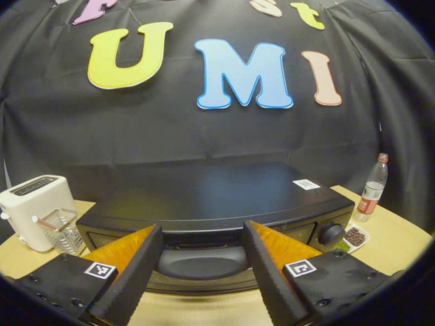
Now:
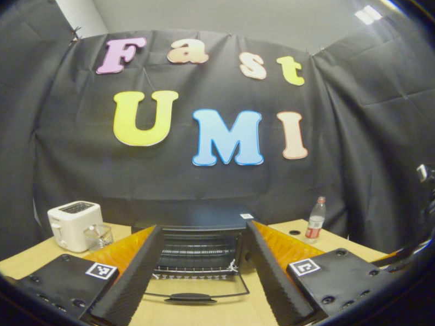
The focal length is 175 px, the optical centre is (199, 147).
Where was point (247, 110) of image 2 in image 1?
[265, 43]
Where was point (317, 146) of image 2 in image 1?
[350, 96]
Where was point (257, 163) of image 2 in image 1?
[286, 107]
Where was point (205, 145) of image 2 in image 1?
[214, 81]
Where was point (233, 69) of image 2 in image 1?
[242, 4]
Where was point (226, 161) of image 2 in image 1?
[245, 102]
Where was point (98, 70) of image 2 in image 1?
[75, 21]
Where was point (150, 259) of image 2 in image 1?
on the gripper
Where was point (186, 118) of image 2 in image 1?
[185, 51]
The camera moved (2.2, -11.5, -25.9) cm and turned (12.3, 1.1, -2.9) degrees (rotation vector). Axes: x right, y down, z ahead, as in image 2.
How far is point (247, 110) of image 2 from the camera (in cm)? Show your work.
Match in image 1: (265, 43)
Lens distortion: too large to triangulate
Depth by eye ≈ 93.6 cm
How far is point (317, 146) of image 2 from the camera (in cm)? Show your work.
Match in image 1: (350, 96)
Lens distortion: too large to triangulate
Depth by eye ≈ 93.5 cm
